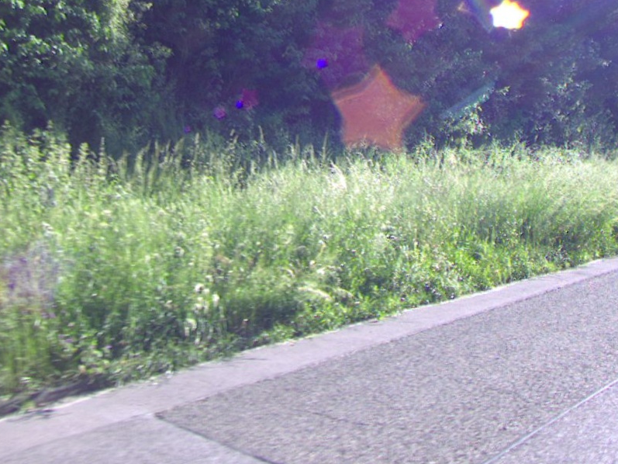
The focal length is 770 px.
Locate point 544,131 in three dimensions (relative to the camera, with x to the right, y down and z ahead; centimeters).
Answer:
(628, -270, 2271)

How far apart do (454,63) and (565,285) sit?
9204 millimetres

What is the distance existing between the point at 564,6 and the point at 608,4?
3.28 m

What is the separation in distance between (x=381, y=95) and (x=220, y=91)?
127 inches

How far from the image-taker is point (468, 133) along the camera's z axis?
18.1m

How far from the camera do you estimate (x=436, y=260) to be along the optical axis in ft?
29.7

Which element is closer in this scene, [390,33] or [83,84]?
[83,84]

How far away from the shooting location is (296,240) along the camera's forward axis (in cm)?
734

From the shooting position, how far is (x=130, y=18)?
1086 centimetres

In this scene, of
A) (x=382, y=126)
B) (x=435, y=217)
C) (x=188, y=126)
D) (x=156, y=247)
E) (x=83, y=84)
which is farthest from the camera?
(x=382, y=126)

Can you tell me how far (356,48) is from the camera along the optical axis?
15.2 metres

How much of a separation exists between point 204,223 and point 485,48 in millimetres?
15682

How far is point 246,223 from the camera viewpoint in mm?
7856

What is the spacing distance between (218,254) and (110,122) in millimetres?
3378

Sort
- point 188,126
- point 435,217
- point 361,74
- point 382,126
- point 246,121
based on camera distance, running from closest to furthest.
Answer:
1. point 435,217
2. point 188,126
3. point 246,121
4. point 361,74
5. point 382,126

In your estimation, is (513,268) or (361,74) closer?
(513,268)

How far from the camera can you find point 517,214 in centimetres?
1152

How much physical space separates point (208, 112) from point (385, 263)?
494 cm

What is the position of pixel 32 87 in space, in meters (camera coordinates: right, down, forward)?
(-3.39, -1.70, 9.00)

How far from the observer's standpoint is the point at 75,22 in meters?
9.73

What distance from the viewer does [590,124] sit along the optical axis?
24.4 metres

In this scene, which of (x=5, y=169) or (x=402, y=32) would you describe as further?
(x=402, y=32)

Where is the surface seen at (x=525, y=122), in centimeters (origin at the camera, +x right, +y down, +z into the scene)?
(550, -279, 2155)
